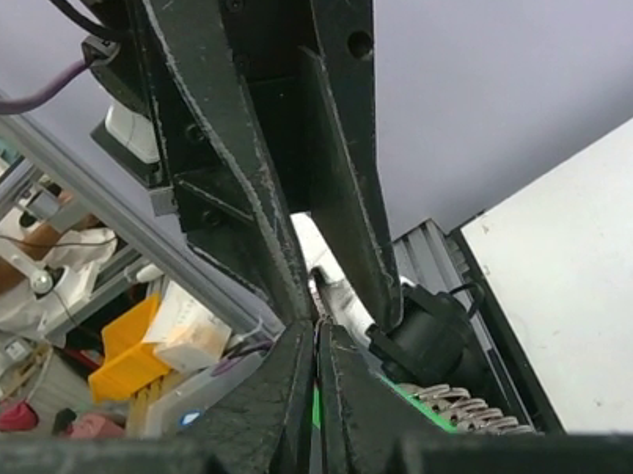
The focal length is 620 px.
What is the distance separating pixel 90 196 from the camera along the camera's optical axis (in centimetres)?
73.2

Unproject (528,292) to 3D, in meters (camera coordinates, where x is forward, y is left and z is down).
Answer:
(0.659, -0.228, 0.060)

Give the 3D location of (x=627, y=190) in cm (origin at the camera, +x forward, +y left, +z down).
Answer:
(66.5, -33.8, -5.0)

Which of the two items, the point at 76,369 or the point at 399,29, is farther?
the point at 76,369

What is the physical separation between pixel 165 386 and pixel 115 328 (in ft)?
0.500

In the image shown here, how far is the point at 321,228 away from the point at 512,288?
20.87 inches

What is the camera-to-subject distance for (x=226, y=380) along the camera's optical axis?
2.896 ft

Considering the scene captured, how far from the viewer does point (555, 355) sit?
586 millimetres

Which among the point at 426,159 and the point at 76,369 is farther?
the point at 76,369

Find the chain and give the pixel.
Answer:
(456, 405)

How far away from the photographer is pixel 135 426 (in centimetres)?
97.0

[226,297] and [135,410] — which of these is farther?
[135,410]

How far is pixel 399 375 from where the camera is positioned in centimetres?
54.2

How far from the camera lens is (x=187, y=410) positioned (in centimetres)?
90.3

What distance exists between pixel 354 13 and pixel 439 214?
0.680 metres

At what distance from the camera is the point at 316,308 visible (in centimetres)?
15.6

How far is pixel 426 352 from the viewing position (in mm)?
526

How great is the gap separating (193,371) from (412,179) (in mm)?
453
